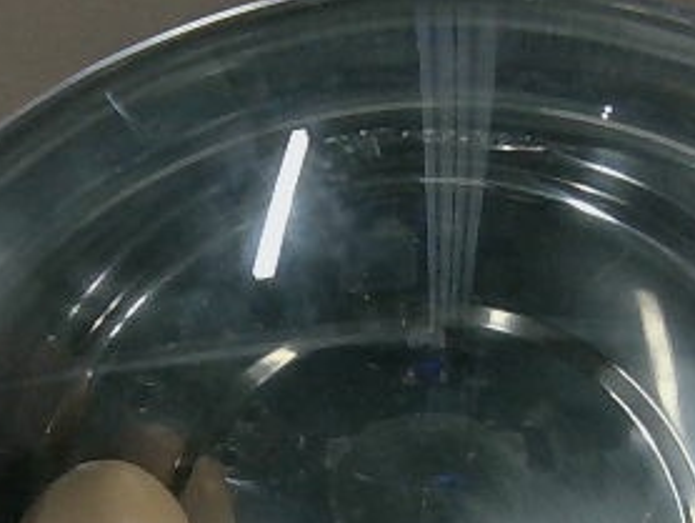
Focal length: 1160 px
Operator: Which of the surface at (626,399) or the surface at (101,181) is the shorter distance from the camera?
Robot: In the comparison between the surface at (626,399) and the surface at (101,181), the closer to the camera is the surface at (101,181).
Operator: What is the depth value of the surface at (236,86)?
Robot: The camera's distance to the surface at (236,86) comes out to 20.4 centimeters.
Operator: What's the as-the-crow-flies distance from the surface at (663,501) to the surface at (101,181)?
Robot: A straight line from the surface at (663,501) to the surface at (101,181) would be 16.4 centimeters long.
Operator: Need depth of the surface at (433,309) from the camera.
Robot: The surface at (433,309) appears at a camera distance of 28.4 centimeters.
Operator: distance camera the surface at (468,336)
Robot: Measured from the camera, the surface at (468,336) is 28.8 centimeters away.
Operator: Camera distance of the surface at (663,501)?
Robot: The distance between the lens and the surface at (663,501) is 28.7 centimeters.
